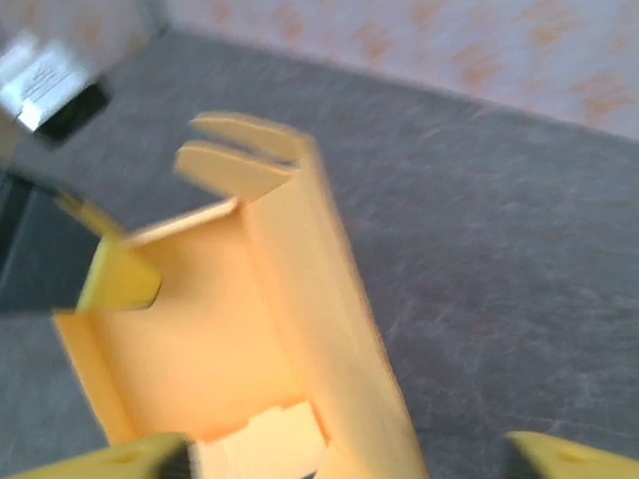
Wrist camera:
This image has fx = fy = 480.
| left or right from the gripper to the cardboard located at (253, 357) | Left. |
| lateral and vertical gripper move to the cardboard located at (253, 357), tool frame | 0.056 m left, 0.095 m down. |
